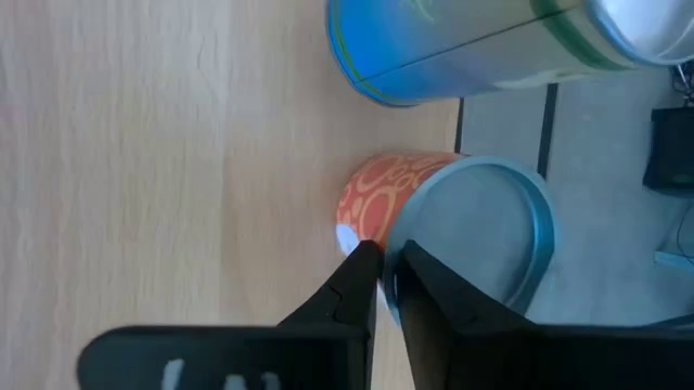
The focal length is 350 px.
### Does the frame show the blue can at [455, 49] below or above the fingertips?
Above

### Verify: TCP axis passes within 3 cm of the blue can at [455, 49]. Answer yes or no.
No

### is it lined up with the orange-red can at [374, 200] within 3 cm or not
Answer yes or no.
Yes

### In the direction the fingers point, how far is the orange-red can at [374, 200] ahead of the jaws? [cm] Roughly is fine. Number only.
2

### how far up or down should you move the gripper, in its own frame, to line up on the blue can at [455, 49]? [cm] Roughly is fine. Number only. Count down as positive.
-6

